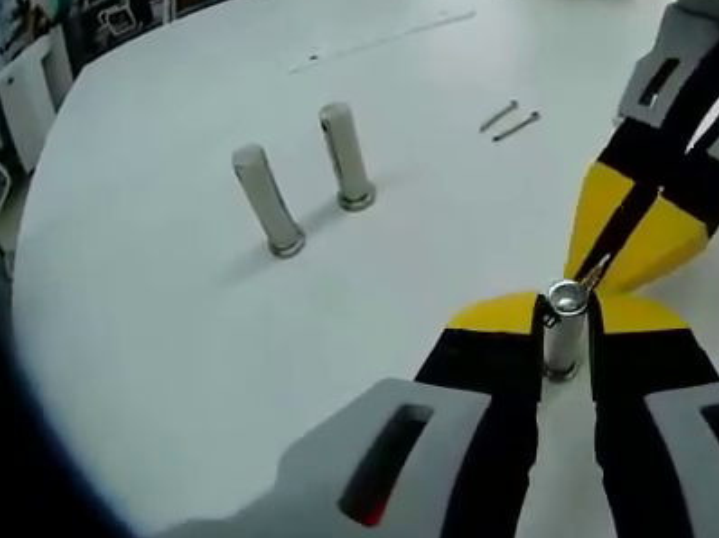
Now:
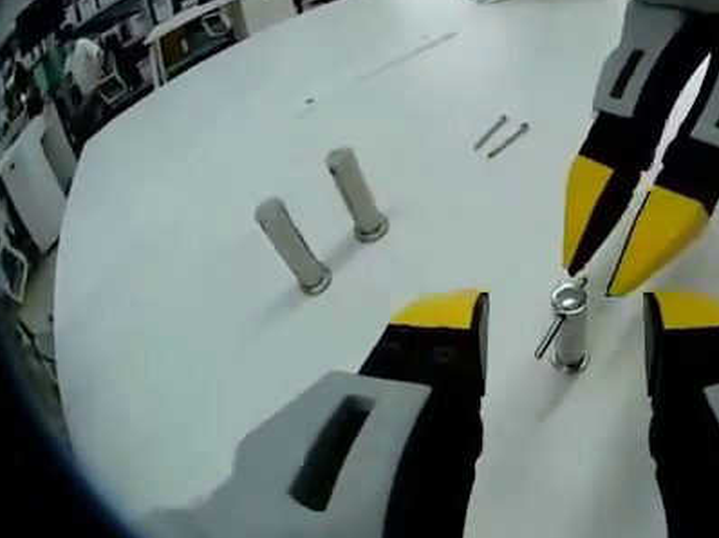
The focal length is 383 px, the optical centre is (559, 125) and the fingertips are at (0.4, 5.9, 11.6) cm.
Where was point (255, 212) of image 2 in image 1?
[233, 156]
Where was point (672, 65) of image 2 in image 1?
[705, 80]
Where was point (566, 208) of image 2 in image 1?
[577, 212]
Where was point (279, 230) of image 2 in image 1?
[255, 180]
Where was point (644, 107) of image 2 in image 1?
[672, 119]
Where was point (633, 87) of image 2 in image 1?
[663, 97]
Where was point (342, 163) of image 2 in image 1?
[336, 120]
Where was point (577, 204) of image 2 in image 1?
[590, 210]
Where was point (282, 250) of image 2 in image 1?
[256, 203]
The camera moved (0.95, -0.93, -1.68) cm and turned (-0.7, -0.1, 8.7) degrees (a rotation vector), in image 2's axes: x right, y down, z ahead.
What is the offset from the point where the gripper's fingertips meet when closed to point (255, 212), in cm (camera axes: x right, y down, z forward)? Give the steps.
In image 1: (233, 156)
Lens distortion: too large to triangulate
Depth by eye ~ 15.6 cm
Right of the camera ~ -16.7 cm
Down from the camera ~ 4.8 cm
From the fingertips = (right, down, depth) - fingertips = (-16.7, 4.8, 15.6) - (0.4, 5.9, 11.6) = (-17.1, -1.1, 4.0) cm
Between the fingers? no
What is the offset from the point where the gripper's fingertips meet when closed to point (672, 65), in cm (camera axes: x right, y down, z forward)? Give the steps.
In image 1: (705, 80)
Lens distortion: too large to triangulate
Depth by eye ~ 16.8 cm
Right of the camera ~ 5.2 cm
Down from the camera ~ -2.7 cm
From the fingertips = (right, down, depth) - fingertips = (5.2, -2.7, 16.8) - (0.4, 5.9, 11.6) = (4.8, -8.6, 5.2) cm
Between the fingers? no
